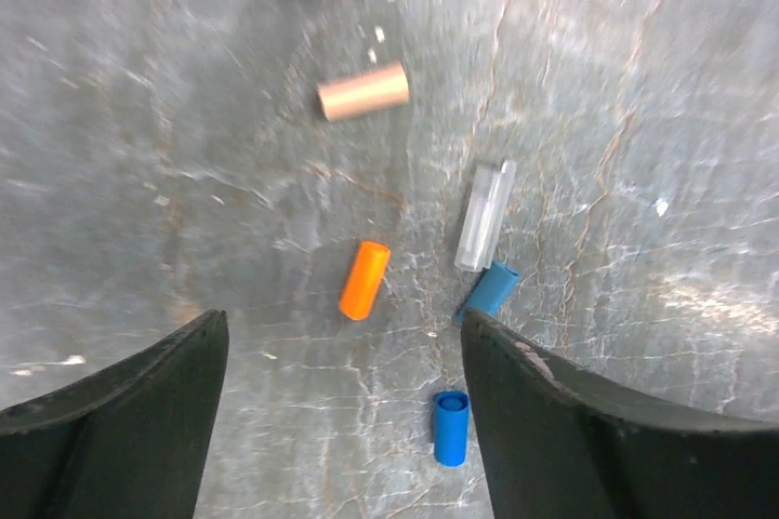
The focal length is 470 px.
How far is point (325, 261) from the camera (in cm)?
19.2
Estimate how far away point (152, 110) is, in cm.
17.0
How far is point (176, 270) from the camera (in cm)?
19.1
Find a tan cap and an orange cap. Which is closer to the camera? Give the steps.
Tan cap: pixel (364, 91), depth ≈ 16.2 cm
Orange cap: pixel (364, 281), depth ≈ 18.7 cm
Depths: 16.2 < 18.7
Closer: tan cap
